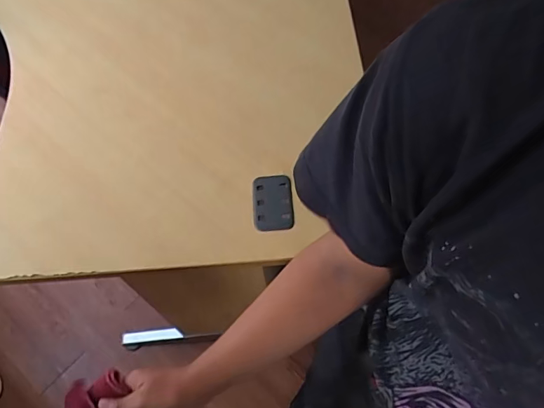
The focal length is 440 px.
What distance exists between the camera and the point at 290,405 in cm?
131.8

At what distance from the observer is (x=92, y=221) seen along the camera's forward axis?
784 millimetres

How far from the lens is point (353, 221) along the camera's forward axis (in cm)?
36.6

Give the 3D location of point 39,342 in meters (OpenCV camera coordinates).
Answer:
(-0.779, 0.464, 1.486)

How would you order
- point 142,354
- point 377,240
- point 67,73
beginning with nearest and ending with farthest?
1. point 377,240
2. point 67,73
3. point 142,354

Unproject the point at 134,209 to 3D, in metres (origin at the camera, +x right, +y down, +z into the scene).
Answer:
(-0.247, 0.011, 0.794)

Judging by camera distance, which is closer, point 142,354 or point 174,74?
point 174,74

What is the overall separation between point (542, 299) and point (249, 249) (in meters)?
0.568

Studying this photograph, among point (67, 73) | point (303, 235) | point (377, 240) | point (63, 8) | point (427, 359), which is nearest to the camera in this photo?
point (377, 240)

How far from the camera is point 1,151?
0.884 m

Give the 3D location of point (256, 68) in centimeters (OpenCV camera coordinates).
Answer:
(-3.8, -32.6, 106.6)

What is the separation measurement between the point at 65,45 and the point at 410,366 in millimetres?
1020

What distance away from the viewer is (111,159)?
858mm

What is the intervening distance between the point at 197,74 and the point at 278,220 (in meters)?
0.460

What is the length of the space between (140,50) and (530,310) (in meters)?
1.042

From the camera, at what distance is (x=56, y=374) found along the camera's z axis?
4.787 ft

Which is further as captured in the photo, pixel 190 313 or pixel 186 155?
pixel 190 313

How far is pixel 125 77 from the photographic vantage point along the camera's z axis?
101.7 centimetres

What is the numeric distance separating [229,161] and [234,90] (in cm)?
23.3

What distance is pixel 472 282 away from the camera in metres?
0.245

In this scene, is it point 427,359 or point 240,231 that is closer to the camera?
point 427,359

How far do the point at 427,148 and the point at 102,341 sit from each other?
1.543 m

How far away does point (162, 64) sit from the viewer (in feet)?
3.423
